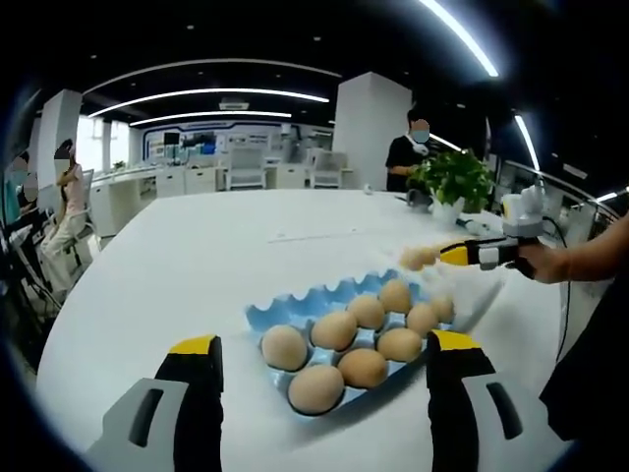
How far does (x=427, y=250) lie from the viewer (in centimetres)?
35.8

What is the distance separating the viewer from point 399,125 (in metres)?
3.02

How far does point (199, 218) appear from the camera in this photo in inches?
21.70

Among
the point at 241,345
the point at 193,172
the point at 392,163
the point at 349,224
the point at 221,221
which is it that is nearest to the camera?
the point at 241,345

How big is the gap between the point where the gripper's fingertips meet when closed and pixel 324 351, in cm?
6.4

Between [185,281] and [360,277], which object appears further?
[360,277]

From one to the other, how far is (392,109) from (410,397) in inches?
148.39

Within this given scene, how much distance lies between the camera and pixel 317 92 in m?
4.13

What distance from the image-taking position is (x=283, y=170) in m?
2.54

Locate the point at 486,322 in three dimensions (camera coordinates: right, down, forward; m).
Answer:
(0.266, 0.133, 0.237)

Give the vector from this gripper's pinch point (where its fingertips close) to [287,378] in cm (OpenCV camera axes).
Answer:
(-2.5, 6.2, 1.7)

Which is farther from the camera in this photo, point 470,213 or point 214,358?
point 470,213

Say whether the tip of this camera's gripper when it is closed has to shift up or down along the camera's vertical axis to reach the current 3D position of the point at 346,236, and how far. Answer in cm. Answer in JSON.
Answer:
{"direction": "up", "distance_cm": 5.7}

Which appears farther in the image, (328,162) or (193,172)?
(328,162)

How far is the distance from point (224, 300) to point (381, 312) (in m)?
0.21

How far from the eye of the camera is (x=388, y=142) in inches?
119.10

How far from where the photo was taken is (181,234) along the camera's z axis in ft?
1.44

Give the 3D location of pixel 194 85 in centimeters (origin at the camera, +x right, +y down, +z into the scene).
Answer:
(-275.1, -333.4, 295.0)

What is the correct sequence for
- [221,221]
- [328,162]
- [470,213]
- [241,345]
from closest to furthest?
[241,345] → [221,221] → [470,213] → [328,162]

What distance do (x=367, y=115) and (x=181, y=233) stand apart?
125.40 inches

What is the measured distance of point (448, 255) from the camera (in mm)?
272

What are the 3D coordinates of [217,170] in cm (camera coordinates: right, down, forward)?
(-122.6, -81.2, 216.9)

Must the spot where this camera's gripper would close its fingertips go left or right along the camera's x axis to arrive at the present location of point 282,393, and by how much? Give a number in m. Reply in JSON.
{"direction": "left", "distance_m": 0.028}

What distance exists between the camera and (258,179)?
237.6 cm

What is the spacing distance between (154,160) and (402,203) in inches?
264.14

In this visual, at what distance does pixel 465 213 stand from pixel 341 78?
369.0 centimetres

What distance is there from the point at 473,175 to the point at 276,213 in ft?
2.45
